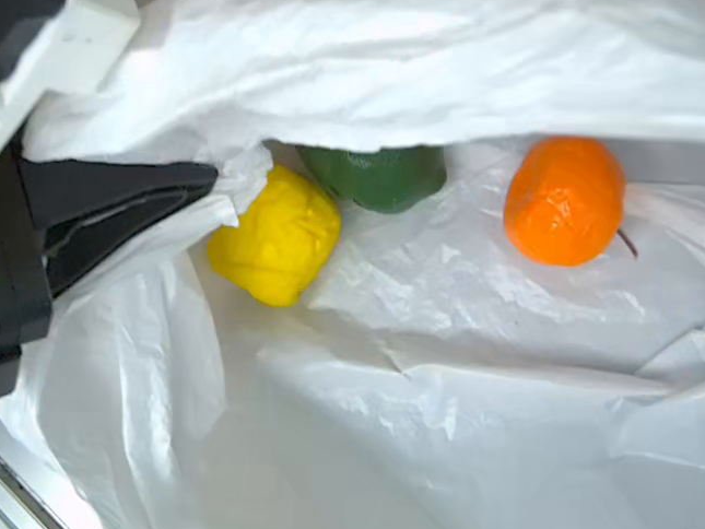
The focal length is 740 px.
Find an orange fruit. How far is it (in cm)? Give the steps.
Position in the image: (563, 200)
Edge pixels: (506, 196), (624, 207)
Size in pixels = sqrt((624 - 506)^2 + (207 - 196)^2) = 119 px
Physical size ≈ 5.6 cm
Depth = focal length * physical size / size in pixels = 740 * 5.6 / 119 = 34.8 cm
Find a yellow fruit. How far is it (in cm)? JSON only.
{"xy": [274, 235], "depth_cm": 37.8}
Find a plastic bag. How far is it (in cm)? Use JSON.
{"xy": [434, 430], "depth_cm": 38.3}
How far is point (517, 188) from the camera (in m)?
0.375
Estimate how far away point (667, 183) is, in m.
0.385
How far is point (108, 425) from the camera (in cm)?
28.2
